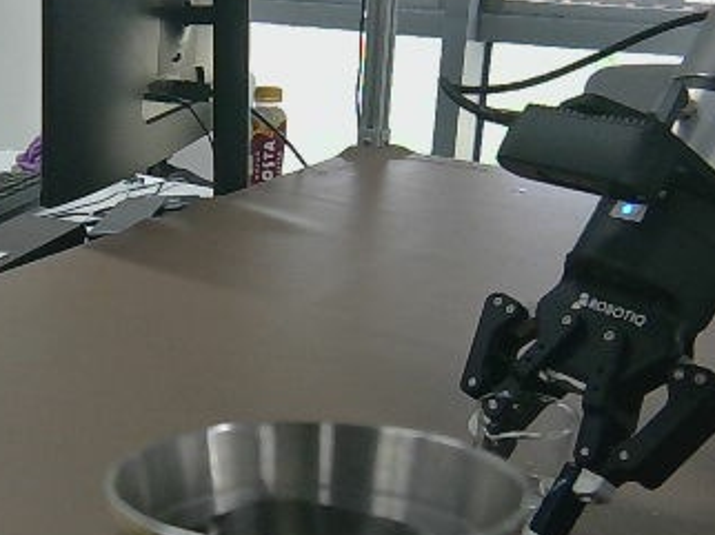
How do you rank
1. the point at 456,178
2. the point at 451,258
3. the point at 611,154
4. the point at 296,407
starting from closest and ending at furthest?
the point at 611,154, the point at 296,407, the point at 451,258, the point at 456,178

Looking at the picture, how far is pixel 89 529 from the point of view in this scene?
0.499 meters

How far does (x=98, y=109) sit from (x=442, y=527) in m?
0.918

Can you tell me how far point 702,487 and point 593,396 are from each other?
0.439ft

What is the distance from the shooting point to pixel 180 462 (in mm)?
128

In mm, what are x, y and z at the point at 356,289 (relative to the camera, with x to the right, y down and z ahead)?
(-1, 19, 873)

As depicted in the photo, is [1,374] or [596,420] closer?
[596,420]

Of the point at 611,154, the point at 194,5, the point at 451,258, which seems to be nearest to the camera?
the point at 611,154

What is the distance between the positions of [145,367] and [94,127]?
1.241 ft

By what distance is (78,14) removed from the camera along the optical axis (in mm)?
918

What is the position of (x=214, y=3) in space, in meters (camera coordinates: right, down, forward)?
(-0.156, -0.289, 1.122)

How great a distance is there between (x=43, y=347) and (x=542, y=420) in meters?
0.359

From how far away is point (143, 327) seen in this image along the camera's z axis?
2.486ft

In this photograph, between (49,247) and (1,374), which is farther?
(49,247)

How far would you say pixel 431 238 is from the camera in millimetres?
1032

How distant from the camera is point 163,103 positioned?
1.136 metres

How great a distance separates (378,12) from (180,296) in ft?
2.102

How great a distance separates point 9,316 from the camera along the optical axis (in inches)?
29.81

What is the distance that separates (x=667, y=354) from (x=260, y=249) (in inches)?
20.32

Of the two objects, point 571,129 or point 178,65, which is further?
point 178,65

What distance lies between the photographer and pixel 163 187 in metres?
1.503

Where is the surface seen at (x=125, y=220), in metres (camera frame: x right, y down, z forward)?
(-0.269, -0.055, 1.179)

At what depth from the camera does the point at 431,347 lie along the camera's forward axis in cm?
76.2
